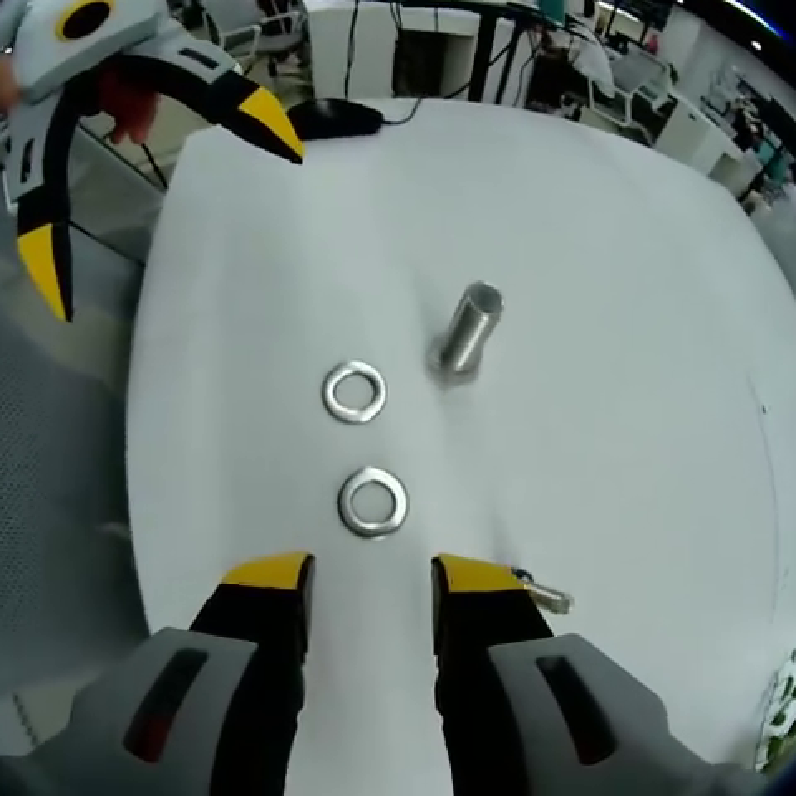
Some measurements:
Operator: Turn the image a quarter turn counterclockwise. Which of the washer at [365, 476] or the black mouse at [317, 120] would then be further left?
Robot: The black mouse.
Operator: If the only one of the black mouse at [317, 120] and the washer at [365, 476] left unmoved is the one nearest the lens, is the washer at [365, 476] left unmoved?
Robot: Yes.
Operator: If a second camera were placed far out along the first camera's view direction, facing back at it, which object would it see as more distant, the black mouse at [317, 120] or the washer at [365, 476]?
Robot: The washer.
